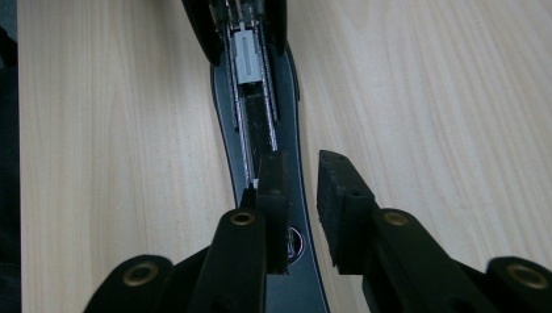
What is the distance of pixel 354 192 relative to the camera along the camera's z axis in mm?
77

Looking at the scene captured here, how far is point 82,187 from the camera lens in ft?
0.595

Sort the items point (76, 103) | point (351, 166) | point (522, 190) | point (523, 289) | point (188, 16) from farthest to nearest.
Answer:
point (76, 103)
point (522, 190)
point (188, 16)
point (351, 166)
point (523, 289)

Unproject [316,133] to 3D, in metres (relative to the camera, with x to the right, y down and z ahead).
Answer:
(0.025, -0.015, 0.180)

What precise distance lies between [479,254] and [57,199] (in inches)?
10.18

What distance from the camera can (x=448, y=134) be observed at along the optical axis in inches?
6.93

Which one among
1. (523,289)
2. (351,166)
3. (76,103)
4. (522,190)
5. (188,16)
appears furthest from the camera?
(76,103)

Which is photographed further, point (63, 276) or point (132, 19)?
point (132, 19)

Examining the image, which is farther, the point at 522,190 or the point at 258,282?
the point at 522,190

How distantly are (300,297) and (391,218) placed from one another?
3.85 inches

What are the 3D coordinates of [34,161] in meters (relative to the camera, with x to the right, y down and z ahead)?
(-0.158, 0.003, 0.186)

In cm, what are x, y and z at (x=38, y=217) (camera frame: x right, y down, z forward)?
(-15.0, 3.9, 17.9)

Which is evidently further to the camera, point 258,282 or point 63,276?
point 63,276

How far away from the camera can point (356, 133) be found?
17.9 cm

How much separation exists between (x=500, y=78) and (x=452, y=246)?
0.366ft

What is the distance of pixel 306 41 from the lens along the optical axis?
0.630 ft

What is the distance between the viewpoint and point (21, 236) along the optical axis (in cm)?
17.8

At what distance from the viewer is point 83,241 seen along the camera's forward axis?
175 millimetres

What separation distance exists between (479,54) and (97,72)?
255mm

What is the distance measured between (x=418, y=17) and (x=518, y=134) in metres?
0.098

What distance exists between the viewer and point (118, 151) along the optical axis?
0.605 feet

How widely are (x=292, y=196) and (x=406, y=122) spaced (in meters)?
0.088

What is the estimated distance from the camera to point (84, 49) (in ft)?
0.653
